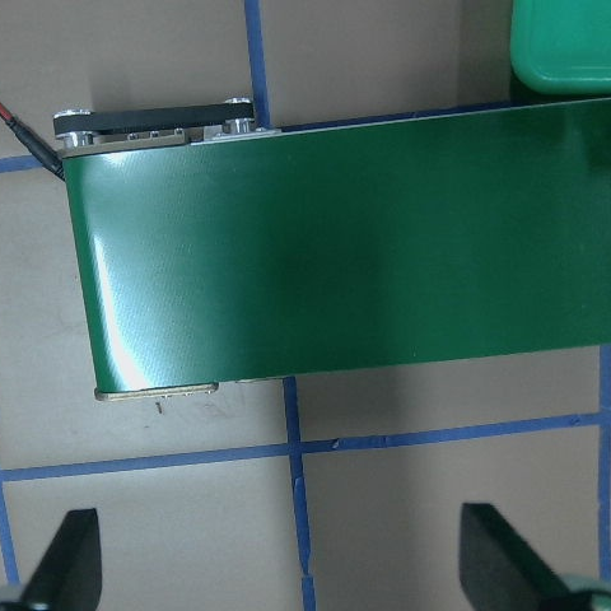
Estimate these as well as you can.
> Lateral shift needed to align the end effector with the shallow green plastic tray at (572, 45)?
22.1 centimeters to the right
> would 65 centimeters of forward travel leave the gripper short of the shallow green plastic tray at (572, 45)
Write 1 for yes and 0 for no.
0
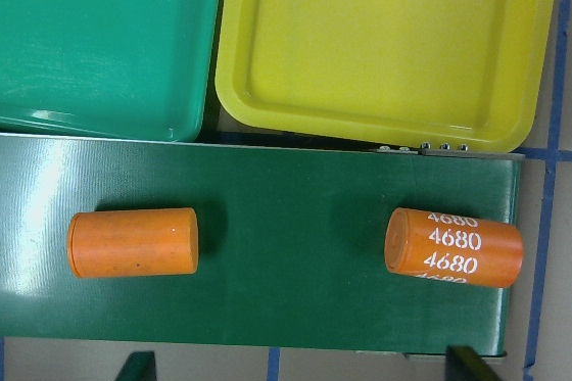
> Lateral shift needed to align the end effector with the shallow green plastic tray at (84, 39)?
16.3 centimeters to the left
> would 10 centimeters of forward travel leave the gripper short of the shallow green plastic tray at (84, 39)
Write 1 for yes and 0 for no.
1
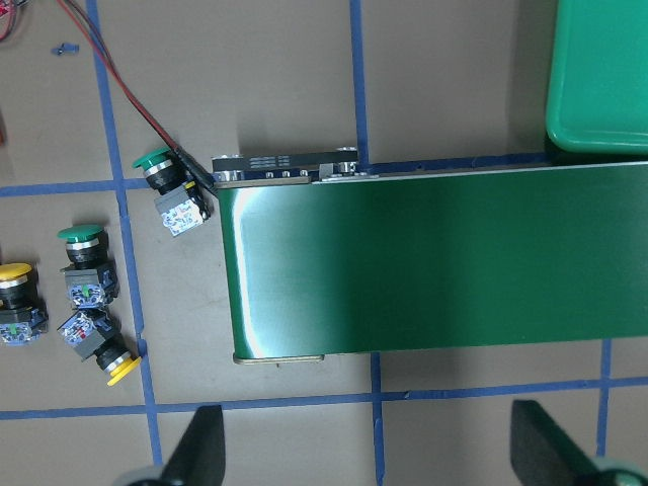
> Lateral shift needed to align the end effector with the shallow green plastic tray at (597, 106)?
23.9 centimeters to the right
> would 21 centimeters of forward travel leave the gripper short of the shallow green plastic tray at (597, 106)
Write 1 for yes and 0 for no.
1
